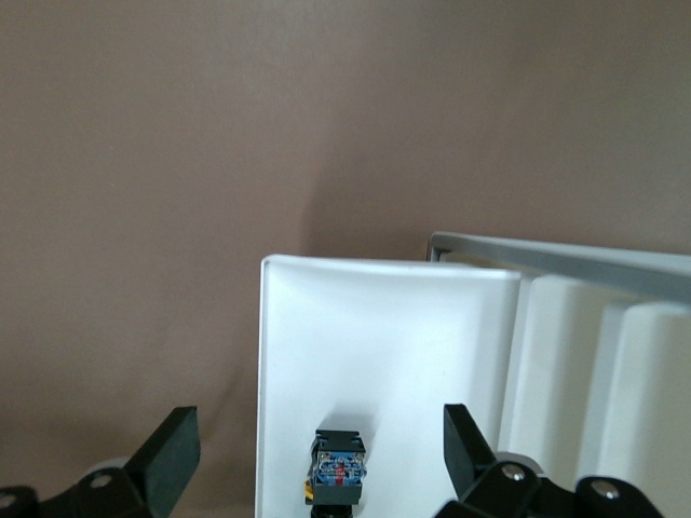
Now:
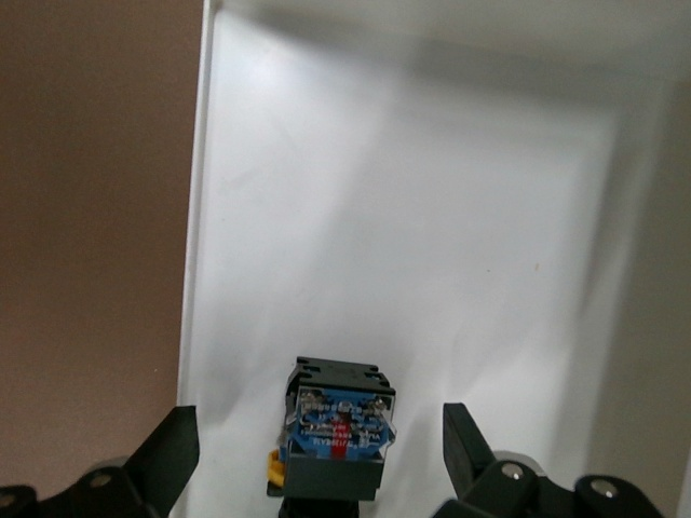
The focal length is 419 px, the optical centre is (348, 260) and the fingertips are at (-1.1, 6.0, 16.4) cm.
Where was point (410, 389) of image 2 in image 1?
[375, 446]
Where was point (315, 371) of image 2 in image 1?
[326, 440]
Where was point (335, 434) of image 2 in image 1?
[337, 473]
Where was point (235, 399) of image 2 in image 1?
[286, 456]
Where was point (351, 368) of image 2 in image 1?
[344, 436]
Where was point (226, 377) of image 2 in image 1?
[280, 444]
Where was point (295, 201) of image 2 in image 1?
[312, 352]
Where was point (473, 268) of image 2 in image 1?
[408, 377]
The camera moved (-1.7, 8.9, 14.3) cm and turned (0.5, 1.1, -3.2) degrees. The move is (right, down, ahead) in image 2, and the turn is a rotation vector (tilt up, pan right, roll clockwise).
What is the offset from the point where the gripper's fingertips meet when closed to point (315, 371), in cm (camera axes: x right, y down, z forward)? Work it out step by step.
Same point in image 1: (326, 440)
Lens distortion: small
Corrected for the turn = (326, 440) rotated by (-0.5, -1.1, 3.2) degrees = (308, 443)
Parallax in y = 443 − 371 = 72 px
Pixels from centre = 443 − 260 = 183 px
Depth = (focal length × move down − pixels from centre × move ahead) / parallax = (419 × 8.9 − 183 × 14.3) / 72 = (3729.1 − 2616.9) / 72 = 1112.2 / 72 = 15.4 cm
Right of the camera = (x − centre x) × depth / focal length = (315 − 348) × 15.4 / 419 = -1.2 cm
Down from the camera = (y − centre y) × depth / focal length = (371 − 260) × 15.4 / 419 = 4.1 cm
Offset = (right, down, depth) − fingertips = (-1.2, 4.1, 15.4) − (-1.1, 6.0, 16.4) = (-0.1, -1.9, -1.0) cm
Would closing now pinch that exact spot? no
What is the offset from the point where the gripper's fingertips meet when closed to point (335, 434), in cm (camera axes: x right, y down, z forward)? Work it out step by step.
Same point in image 1: (337, 473)
Lens distortion: small
Corrected for the turn = (337, 473) rotated by (-0.5, -1.1, 3.2) degrees = (317, 477)
Parallax in y = 477 − 434 = 43 px
Pixels from centre = 477 − 260 = 217 px
Depth = (focal length × move down − pixels from centre × move ahead) / parallax = (419 × 8.9 − 217 × 14.3) / 43 = (3729.1 − 3103.1) / 43 = 626 / 43 = 14.6 cm
Right of the camera = (x − centre x) × depth / focal length = (335 − 348) × 14.6 / 419 = -0.5 cm
Down from the camera = (y − centre y) × depth / focal length = (434 − 260) × 14.6 / 419 = 6.1 cm
Offset = (right, down, depth) − fingertips = (-0.5, 6.1, 14.6) − (-1.1, 6.0, 16.4) = (0.6, 0.1, -1.8) cm
Would closing now pinch that exact spot? yes
